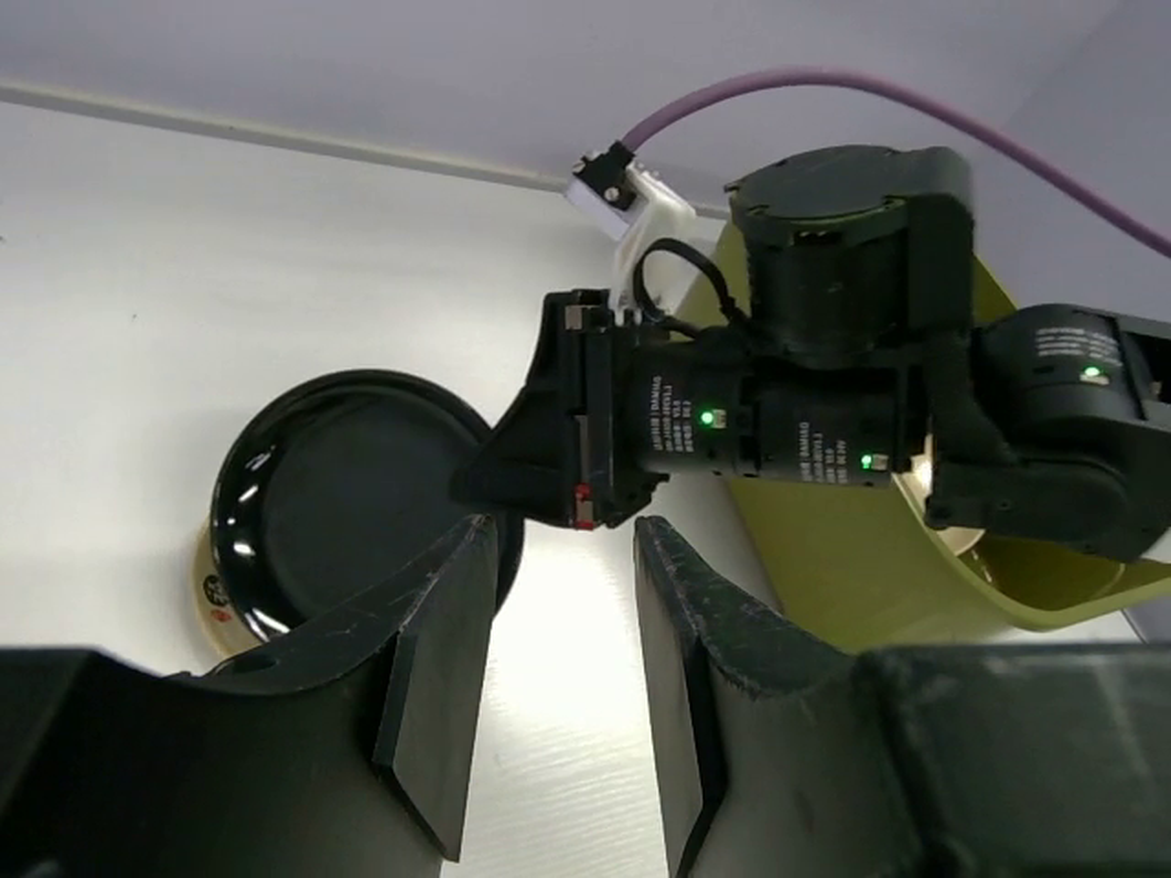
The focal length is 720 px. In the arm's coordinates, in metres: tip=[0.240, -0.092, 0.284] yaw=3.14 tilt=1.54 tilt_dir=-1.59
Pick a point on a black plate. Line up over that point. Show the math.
Black plate: pixel (332, 485)
Going straight down, the gripper lands at: (364, 792)
Offset right in the image ≈ -0.048 m
Offset up in the image ≈ 0.116 m
Image right, in the arm's axes = (cos(yaw), sin(yaw)) = (cos(3.14), sin(3.14)) = (-1.000, 0.002)
Image up, in the arm's axes = (-sin(yaw), cos(yaw)) = (-0.002, -1.000)
Move = offset right · image right + offset up · image up = -0.048 · (-1.000, 0.002) + 0.116 · (-0.002, -1.000) = (0.048, -0.116) m
Goal = tip + move = (0.240, -0.092) + (0.048, -0.116) = (0.288, -0.208) m
Distance to move = √(0.048² + (-0.116)²) = 0.126 m
Already lined up (within 0.02 m)? 0.126 ≥ 0.02, so no
